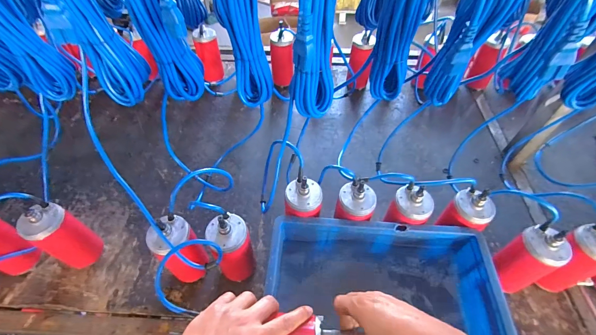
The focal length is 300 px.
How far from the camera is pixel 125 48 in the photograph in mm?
478

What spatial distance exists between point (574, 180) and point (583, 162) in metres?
0.061

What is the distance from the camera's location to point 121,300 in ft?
2.061

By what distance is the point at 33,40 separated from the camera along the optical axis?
1.540 ft

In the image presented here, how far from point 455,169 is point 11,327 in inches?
43.23

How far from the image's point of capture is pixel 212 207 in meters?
0.534

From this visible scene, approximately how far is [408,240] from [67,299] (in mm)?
721

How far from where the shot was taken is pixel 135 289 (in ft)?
2.090

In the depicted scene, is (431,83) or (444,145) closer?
(431,83)

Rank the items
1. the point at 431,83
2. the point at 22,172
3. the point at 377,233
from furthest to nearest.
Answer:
the point at 22,172 > the point at 377,233 > the point at 431,83

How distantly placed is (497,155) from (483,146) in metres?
0.048

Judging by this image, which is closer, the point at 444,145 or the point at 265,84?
the point at 265,84

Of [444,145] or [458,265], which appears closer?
[458,265]

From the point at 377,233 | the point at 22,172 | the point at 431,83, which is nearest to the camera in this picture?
the point at 431,83

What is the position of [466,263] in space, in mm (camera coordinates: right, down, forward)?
(326, 186, 583)

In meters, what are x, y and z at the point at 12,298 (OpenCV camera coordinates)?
(-0.594, 0.273, 0.625)

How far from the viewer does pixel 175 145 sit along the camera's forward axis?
89.6 centimetres

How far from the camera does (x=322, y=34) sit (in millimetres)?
420

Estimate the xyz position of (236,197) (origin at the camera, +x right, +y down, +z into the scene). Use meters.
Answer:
(-0.161, 0.078, 0.795)

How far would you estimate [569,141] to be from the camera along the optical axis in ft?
2.851

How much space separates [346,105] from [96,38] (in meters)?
0.729

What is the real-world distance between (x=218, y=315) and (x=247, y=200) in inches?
16.44

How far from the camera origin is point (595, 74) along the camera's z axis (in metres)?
0.479
